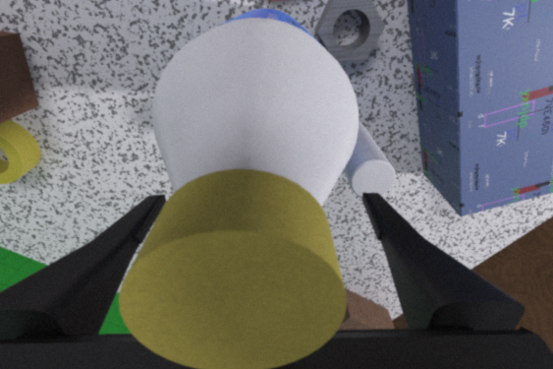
The up/down offset of the box at (508, 53) from the tool axis, in the tool frame, is 2.1 inches up.
From the wrist cam's viewpoint, getting the tool on the nut at (366, 31) means going up.
Measured left/right from the fingertips, the point at (446, 99) sits 4.5 inches right.
Before approaching the point at (127, 11), the arm must first move 3.8 inches left and 2.9 inches up.
Measured at the fingertips, my distance to the point at (36, 220) is 10.7 inches.
